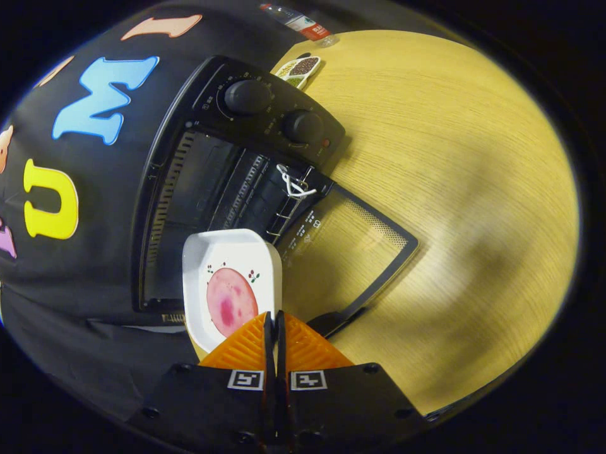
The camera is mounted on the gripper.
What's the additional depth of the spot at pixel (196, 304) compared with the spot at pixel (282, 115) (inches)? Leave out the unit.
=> 1.9
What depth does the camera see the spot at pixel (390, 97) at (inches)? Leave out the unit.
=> 7.3
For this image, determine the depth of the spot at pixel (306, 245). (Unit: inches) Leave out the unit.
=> 9.1
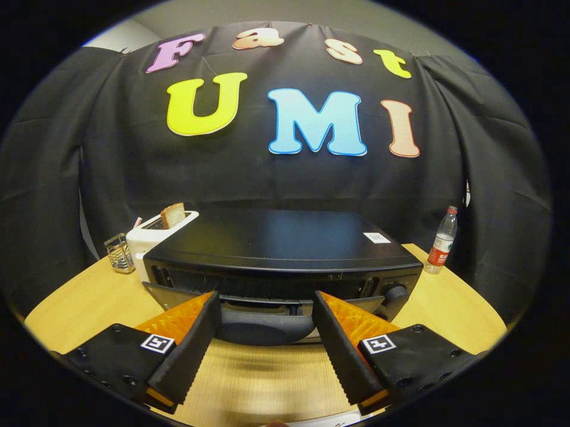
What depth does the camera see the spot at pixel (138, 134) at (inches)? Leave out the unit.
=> 20.3
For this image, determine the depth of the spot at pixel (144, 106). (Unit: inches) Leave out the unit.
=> 19.5
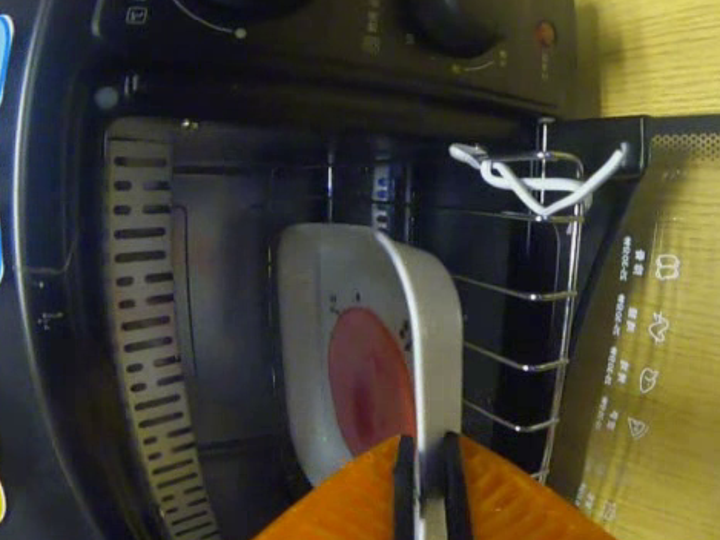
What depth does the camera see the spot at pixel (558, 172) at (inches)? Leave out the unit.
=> 5.6
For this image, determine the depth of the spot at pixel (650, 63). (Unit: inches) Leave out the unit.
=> 5.6
